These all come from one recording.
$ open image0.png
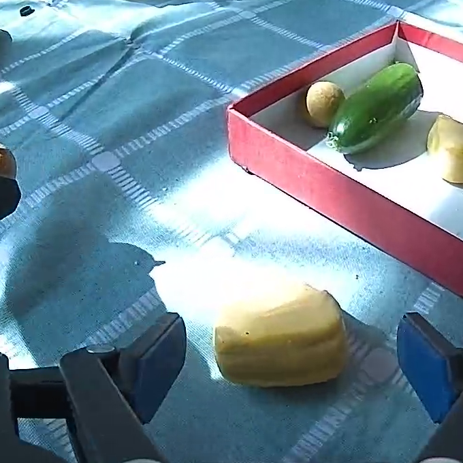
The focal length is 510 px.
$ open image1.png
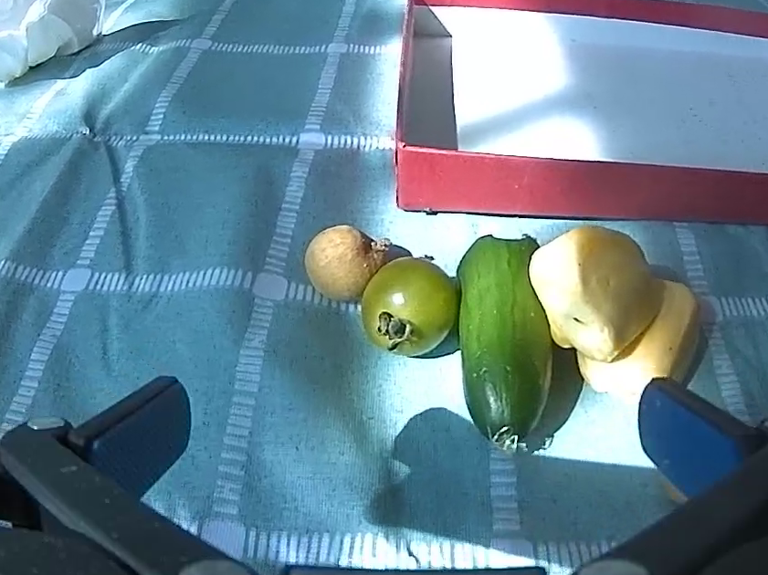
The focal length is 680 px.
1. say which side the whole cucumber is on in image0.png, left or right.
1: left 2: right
2: right
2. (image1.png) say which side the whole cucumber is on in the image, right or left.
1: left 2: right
2: right
